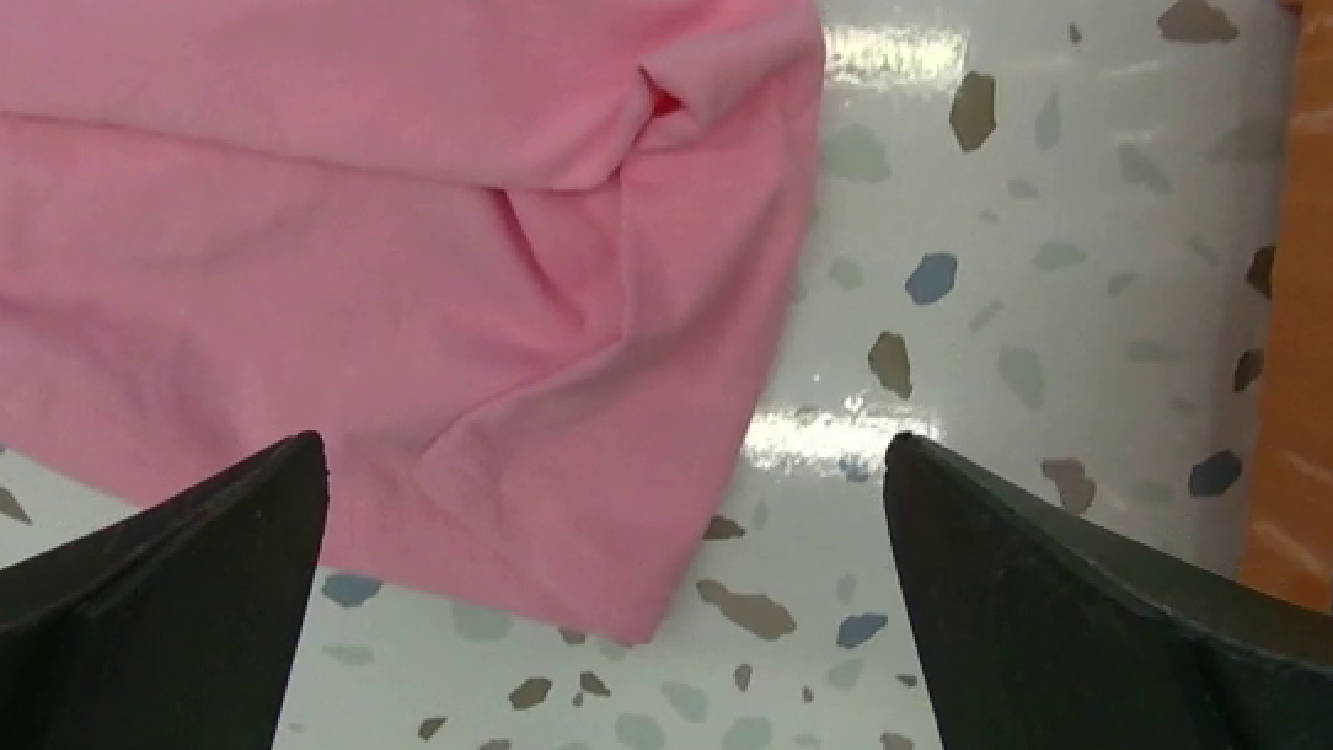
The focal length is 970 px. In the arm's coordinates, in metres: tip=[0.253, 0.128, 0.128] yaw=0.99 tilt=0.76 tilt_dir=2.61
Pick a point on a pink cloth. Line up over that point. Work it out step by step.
Pink cloth: pixel (284, 89)
Going straight down, the gripper lands at: (624, 372)
Gap right in the picture ≈ -0.084 m
Gap up in the picture ≈ 0.069 m
Picture right, in the arm's axes = (cos(yaw), sin(yaw)) = (cos(0.99), sin(0.99)) = (0.549, 0.836)
Picture up, in the arm's axes = (-sin(yaw), cos(yaw)) = (-0.836, 0.549)
Move = gap right × picture right + gap up × picture up = -0.084 × (0.549, 0.836) + 0.069 × (-0.836, 0.549) = (-0.104, -0.032) m
Target = tip + move = (0.253, 0.128) + (-0.104, -0.032) = (0.149, 0.096) m
Length of the move = √((-0.104)² + (-0.032)²) = 0.109 m
Already lined up (within 0.02 m)? 0.109 ≥ 0.02, so no
